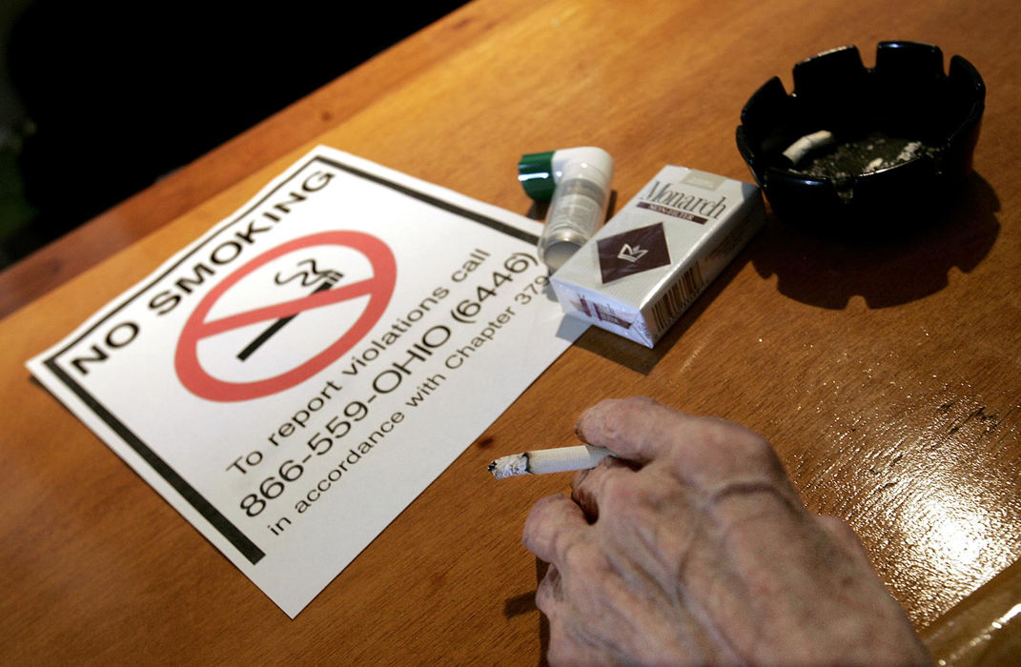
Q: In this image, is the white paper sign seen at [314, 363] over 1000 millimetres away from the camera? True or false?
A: False.
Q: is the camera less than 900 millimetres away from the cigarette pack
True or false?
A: True.
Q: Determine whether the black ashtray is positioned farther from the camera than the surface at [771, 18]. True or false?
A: False.
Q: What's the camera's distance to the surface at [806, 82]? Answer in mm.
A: 547
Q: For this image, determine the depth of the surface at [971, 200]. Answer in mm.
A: 529
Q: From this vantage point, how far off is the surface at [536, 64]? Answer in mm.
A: 720
